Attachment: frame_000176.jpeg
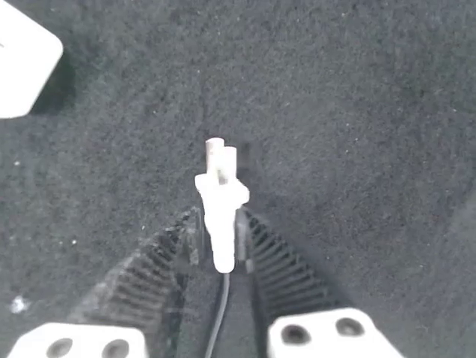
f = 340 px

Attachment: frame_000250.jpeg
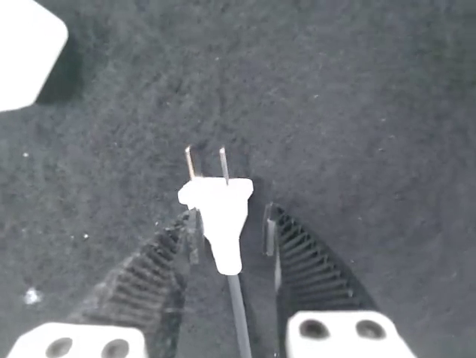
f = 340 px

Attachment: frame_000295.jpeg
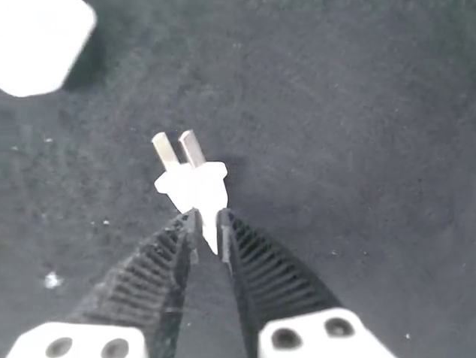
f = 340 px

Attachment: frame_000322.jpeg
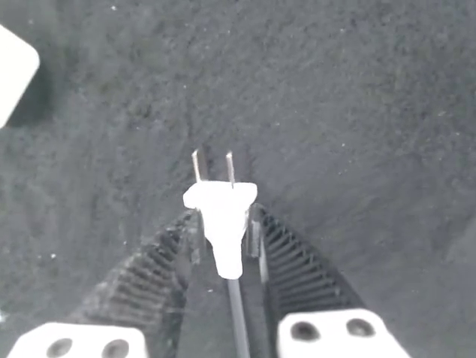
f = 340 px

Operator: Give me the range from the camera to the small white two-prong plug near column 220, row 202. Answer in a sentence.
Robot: It's 0.117 m away.
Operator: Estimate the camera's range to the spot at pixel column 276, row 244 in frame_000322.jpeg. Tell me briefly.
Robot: 0.105 m from the camera.
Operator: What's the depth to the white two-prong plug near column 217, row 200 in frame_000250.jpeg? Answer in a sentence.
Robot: The camera is 0.115 m from the white two-prong plug near column 217, row 200 in frame_000250.jpeg.
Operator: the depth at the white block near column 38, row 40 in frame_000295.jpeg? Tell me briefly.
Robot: 0.088 m, roughly.
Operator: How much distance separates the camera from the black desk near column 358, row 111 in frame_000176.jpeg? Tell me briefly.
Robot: Looks like 0.132 m.
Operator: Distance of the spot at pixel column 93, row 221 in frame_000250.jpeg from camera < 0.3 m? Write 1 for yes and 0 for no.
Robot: 1
